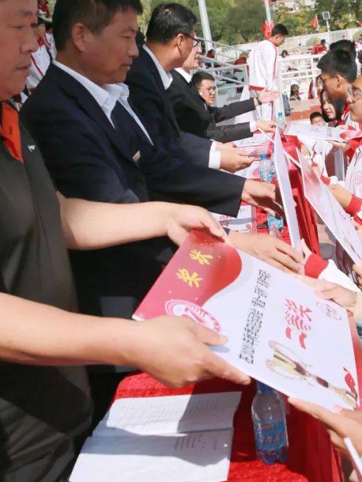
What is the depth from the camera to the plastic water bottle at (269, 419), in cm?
163.5
